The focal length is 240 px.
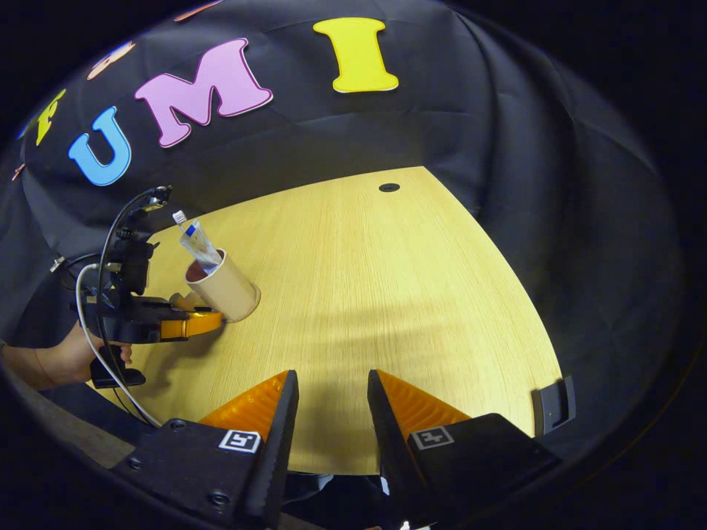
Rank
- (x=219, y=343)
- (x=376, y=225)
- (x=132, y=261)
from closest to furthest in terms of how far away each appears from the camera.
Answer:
(x=132, y=261), (x=219, y=343), (x=376, y=225)

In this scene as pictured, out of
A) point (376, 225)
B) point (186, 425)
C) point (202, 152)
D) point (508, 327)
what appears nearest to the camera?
point (186, 425)

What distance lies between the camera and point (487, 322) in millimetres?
252

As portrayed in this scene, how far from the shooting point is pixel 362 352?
259 millimetres

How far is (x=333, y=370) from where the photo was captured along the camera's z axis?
0.808 ft

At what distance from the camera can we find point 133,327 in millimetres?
151

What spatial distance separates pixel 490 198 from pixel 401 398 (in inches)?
28.27

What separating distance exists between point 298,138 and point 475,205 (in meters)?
0.581

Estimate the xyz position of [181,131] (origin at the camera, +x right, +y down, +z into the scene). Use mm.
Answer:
(-457, -434, 422)

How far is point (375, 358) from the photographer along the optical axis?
9.85 inches

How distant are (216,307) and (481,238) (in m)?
0.440

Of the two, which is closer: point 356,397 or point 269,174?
point 356,397

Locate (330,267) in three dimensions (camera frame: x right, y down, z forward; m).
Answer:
(-0.037, 0.005, 0.384)

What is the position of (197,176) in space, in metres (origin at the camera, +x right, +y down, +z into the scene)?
(-0.468, -0.320, 0.567)

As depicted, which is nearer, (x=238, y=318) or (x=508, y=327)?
(x=508, y=327)

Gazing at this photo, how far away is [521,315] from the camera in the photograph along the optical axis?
24.5 cm

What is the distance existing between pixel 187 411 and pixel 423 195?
64.1 cm

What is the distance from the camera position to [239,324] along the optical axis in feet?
1.049

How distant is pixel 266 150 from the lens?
0.555 m

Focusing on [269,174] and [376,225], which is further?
[269,174]

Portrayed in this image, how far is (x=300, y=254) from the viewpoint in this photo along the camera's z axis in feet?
1.400

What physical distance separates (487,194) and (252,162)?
2.323ft

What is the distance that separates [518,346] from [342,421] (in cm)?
22.2
